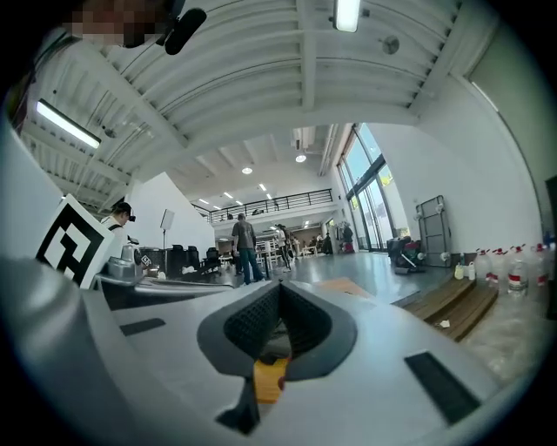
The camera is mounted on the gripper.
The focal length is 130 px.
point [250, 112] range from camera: 5 feet
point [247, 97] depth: 4 feet
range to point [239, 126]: 5 feet
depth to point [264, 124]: 5 feet
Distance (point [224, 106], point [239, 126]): 1 foot
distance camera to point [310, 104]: 4 feet
